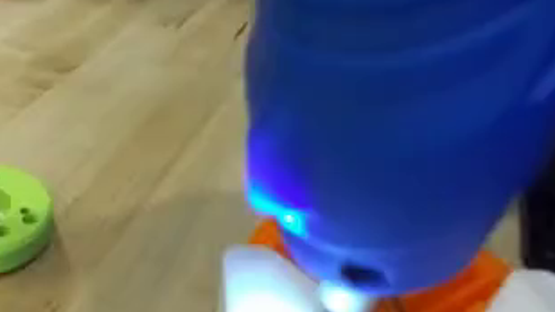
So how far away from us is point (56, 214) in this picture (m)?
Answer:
0.410 metres
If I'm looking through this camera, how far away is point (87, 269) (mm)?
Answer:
375 millimetres
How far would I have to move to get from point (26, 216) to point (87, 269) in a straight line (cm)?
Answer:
5.0 centimetres
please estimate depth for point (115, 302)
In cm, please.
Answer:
35.9 centimetres
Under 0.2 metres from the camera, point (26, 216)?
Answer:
no
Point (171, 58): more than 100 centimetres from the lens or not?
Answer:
no
